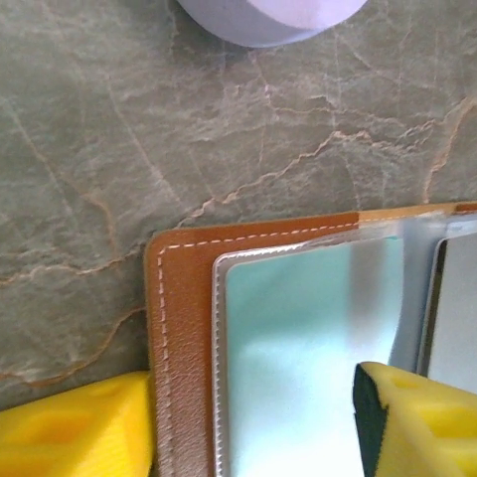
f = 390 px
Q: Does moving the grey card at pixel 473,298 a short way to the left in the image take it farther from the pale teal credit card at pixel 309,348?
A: No.
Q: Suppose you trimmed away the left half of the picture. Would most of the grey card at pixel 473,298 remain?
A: Yes.
